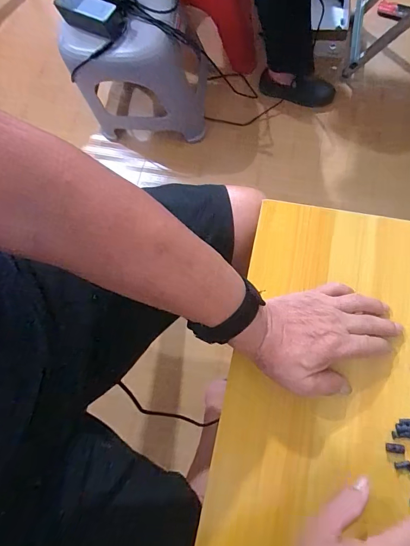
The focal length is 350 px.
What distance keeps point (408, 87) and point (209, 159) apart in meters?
0.708

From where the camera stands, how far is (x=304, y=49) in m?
0.901

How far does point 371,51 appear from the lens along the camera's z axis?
0.876 m

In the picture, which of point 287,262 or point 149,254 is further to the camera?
point 287,262

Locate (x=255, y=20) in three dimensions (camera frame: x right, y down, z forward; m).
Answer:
(0.158, -0.752, 0.916)

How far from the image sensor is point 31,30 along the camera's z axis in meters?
1.576

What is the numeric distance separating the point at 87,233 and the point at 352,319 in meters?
0.256

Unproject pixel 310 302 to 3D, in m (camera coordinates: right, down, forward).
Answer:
(0.121, 0.030, 0.366)

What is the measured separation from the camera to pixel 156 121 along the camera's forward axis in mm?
1052

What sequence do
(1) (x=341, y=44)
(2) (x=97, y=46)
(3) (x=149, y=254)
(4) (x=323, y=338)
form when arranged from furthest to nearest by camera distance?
(1) (x=341, y=44)
(2) (x=97, y=46)
(4) (x=323, y=338)
(3) (x=149, y=254)

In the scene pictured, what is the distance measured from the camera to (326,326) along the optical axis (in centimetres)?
34.0

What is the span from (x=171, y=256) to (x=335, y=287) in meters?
0.192

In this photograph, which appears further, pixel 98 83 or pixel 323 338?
pixel 98 83

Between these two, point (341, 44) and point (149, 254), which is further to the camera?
point (341, 44)

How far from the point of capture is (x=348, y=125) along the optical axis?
980mm

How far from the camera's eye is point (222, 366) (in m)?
0.893

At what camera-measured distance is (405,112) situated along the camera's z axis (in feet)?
3.090

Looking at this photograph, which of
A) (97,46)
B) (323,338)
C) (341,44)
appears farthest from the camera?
(341,44)

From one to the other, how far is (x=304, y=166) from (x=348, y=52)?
442 mm

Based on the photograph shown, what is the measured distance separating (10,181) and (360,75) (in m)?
1.171

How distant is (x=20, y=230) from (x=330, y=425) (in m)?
0.328

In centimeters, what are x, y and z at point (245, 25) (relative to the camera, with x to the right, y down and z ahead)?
(13.1, -75.1, 94.4)

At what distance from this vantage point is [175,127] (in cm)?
104.8
